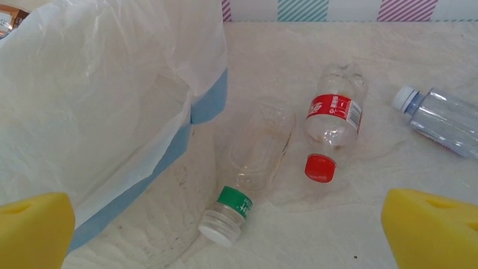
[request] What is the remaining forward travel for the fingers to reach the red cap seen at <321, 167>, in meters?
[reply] I'd say 0.194 m.
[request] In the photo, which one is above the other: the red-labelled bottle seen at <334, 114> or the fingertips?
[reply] In the photo, the red-labelled bottle seen at <334, 114> is above the fingertips.
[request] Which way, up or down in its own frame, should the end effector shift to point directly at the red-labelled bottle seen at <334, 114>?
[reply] To aim directly at the red-labelled bottle seen at <334, 114>, the end effector must shift, in its own frame, down.
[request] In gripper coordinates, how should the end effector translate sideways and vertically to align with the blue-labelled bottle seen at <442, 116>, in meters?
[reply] Aligning the claw with the blue-labelled bottle seen at <442, 116> in the end effector's frame takes 0.255 m right and 0.114 m down.
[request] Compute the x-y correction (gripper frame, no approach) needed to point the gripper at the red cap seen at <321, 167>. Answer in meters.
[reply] To line the gripper up with the red cap seen at <321, 167> in its own frame, it should move 0.104 m right and 0.149 m down.
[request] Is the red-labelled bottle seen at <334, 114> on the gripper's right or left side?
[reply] Right, as far as I can tell.
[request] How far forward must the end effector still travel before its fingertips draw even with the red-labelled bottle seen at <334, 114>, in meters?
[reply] 0.236 m in the pointing direction.
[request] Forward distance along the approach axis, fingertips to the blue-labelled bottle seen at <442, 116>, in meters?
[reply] The blue-labelled bottle seen at <442, 116> is 0.242 m ahead.
